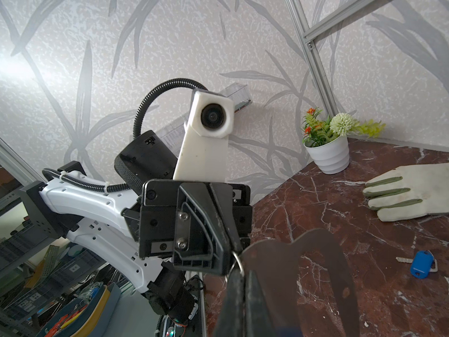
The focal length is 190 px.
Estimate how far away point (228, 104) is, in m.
0.159
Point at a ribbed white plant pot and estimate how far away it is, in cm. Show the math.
Position in the image: (330, 156)
Endpoints: (314, 160), (348, 152)
Span in the image = √((348 − 314)² + (160 − 152)²) = 35 px
True span ≈ 10.6 cm
Distance = focal length × true span ÷ span in the image = 190 × 10.6 ÷ 35 = 57.5 cm
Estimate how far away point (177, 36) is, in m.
0.613
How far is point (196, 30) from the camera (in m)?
0.620
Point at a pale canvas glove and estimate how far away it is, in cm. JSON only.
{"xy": [414, 191], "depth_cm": 41.1}
